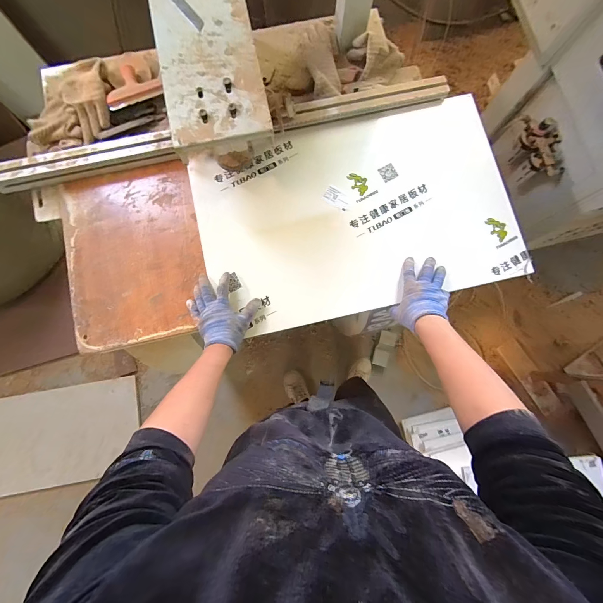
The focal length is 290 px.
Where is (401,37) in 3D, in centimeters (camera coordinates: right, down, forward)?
(53.9, -141.9, 158.1)

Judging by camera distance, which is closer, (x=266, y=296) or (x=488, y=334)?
(x=266, y=296)

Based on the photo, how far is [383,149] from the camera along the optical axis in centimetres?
65.1

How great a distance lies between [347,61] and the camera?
699mm

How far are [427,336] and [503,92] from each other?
1.126 metres

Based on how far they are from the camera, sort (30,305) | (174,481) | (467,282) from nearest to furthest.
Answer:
(174,481)
(467,282)
(30,305)

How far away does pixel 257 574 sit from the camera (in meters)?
0.175

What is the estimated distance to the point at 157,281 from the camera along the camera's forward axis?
2.077ft

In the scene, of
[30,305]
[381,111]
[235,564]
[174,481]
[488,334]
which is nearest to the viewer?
[235,564]

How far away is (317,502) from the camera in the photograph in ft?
0.736

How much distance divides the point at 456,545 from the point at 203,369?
0.397 m

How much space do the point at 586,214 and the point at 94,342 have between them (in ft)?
4.571

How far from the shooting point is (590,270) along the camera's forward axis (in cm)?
137.4

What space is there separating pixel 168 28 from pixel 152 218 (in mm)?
339

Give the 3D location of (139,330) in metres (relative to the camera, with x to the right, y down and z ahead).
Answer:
(-0.337, 0.060, 0.613)

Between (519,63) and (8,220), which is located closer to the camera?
(519,63)

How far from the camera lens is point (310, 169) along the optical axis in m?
0.643

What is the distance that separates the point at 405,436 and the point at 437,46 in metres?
2.110

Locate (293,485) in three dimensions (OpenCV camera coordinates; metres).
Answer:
(-0.006, 0.146, 0.233)

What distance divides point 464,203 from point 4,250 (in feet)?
7.095

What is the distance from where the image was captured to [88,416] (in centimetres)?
150.6

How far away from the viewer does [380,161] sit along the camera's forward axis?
649 mm

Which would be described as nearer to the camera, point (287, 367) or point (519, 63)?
point (519, 63)
